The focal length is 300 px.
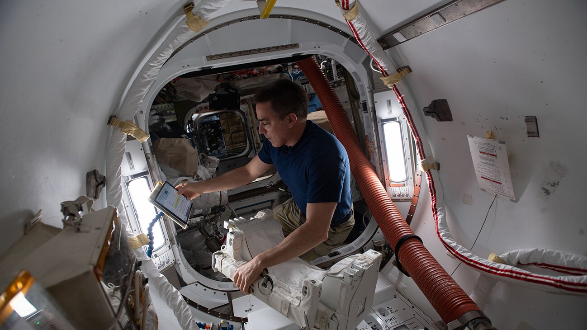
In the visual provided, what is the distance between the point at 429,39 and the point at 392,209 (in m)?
1.76

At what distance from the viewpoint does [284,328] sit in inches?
106

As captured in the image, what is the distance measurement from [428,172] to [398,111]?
31.9 inches

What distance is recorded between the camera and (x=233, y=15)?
266 cm

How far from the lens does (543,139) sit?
169 centimetres

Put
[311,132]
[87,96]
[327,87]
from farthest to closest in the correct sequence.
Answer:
[327,87] > [311,132] > [87,96]

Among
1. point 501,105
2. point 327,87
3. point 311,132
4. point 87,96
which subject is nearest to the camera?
point 87,96

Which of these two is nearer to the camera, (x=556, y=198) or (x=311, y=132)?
(x=556, y=198)

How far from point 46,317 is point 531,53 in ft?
7.44

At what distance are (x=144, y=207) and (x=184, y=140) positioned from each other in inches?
52.8

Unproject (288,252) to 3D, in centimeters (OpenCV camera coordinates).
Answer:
(-4, 66, 228)

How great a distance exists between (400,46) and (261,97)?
1229 mm

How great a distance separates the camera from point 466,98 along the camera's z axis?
2.13 meters

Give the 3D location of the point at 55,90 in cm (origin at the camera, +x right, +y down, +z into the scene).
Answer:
(-95, -30, 120)

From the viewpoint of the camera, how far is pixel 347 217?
3.10 meters

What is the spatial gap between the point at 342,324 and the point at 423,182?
1.81 m

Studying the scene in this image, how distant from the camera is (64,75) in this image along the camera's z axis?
124cm

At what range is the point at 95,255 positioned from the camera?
0.92 metres

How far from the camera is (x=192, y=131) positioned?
602 cm

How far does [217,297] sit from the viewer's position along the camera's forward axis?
331 centimetres

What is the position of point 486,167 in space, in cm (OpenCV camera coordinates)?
(139, 2, 216)

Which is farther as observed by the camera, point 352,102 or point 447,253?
point 352,102

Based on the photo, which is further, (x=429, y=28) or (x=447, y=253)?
(x=447, y=253)
